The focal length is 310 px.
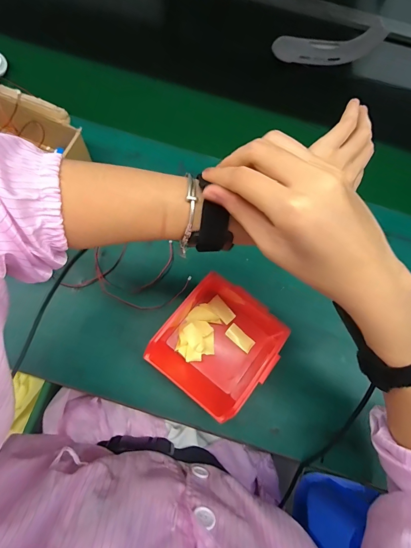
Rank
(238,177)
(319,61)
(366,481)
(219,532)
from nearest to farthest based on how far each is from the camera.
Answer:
1. (238,177)
2. (219,532)
3. (366,481)
4. (319,61)

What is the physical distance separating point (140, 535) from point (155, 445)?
0.683 ft

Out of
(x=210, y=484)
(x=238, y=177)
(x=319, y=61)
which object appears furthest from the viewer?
(x=319, y=61)

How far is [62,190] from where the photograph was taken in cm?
19.6

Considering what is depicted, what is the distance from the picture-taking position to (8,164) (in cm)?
18.9

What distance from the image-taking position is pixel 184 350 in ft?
1.319

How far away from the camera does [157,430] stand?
437 millimetres

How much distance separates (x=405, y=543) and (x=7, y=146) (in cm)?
39.1

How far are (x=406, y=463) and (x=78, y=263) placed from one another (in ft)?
1.360

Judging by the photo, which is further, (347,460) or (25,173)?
(347,460)

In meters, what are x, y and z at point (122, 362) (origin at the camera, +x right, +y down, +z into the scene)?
(-0.114, 0.122, 0.421)

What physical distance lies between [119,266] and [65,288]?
0.078 meters

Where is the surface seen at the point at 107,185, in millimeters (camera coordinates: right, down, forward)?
(-67, -60, 209)

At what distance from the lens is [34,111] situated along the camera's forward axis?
424 millimetres

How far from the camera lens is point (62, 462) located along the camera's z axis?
0.265 meters

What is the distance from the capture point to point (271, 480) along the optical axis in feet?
1.721

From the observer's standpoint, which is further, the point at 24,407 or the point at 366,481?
the point at 24,407

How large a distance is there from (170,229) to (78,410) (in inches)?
15.21

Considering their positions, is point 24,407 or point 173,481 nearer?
point 173,481

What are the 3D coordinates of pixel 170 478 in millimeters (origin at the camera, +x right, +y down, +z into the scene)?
(-34, 195, 293)

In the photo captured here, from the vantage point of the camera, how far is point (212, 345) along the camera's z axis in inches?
15.84

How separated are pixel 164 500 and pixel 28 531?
10.9 cm

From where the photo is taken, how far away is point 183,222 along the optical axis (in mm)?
229
